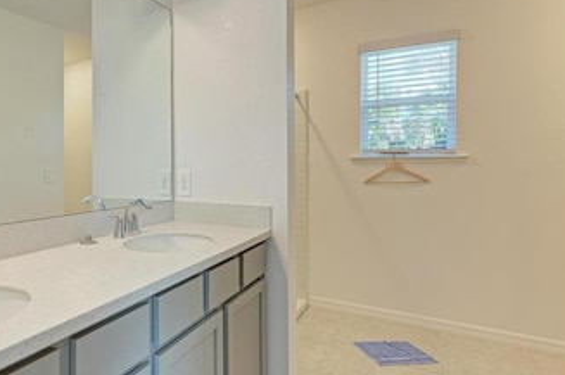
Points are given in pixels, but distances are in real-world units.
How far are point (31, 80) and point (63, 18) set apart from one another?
0.32 metres

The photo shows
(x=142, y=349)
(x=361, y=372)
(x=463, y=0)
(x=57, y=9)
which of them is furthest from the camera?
(x=463, y=0)

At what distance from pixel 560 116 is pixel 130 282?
9.46 ft

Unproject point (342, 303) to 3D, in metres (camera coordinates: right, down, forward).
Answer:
(0.39, 0.89, 3.51)

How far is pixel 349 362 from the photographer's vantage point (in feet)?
8.77

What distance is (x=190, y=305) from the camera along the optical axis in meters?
1.29

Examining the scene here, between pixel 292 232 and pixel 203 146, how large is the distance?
601mm

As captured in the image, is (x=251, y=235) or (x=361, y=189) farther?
(x=361, y=189)

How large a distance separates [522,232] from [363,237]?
93cm

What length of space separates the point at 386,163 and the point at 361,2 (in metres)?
1.22

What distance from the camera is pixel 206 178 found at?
2.04 metres

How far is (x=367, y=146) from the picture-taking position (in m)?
3.34

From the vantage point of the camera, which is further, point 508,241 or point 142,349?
point 508,241

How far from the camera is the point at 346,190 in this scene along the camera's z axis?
341 centimetres

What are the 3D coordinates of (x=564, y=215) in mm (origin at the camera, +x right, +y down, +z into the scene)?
(1594, 144, 3036)

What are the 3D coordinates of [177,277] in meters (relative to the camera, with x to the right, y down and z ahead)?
(-0.32, 0.26, 1.17)

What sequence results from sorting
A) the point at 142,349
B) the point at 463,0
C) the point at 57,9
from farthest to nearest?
1. the point at 463,0
2. the point at 57,9
3. the point at 142,349

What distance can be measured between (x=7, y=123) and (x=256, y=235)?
1096 millimetres

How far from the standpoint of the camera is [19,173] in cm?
127

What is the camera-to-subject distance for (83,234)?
5.14 ft

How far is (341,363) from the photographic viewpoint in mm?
2639

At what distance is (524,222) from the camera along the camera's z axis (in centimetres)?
310
